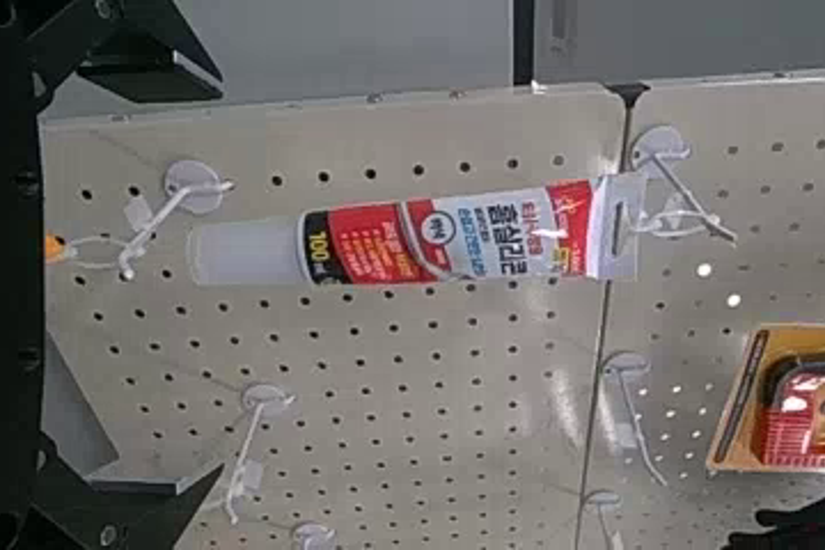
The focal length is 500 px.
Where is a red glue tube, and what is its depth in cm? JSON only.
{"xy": [553, 230], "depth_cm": 22.2}
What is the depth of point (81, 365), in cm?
36.1
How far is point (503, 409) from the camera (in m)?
0.411
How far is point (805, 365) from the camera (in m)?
0.301
